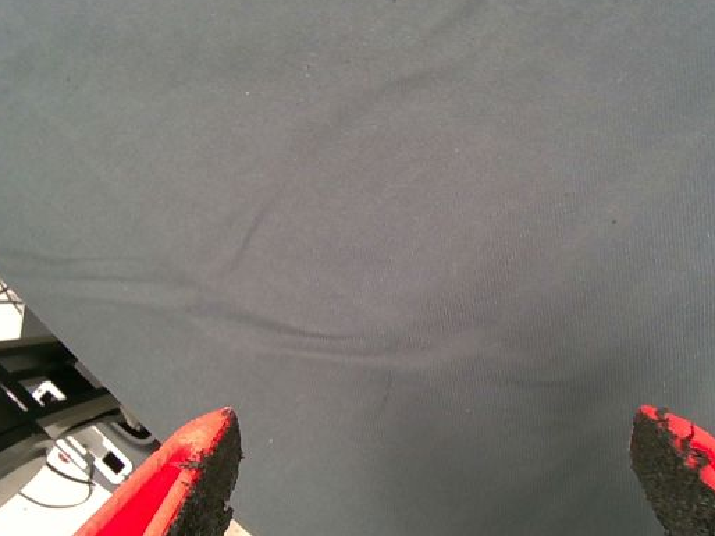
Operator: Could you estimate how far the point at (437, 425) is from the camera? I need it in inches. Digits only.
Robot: 7.8
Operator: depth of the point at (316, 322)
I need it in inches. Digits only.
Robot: 8.0
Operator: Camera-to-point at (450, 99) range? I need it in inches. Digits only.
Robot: 7.2
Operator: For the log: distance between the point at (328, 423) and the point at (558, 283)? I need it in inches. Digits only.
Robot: 4.0
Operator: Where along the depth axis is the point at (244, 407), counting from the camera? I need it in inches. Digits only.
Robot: 8.5
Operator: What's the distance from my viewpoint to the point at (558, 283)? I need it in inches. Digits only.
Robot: 7.1
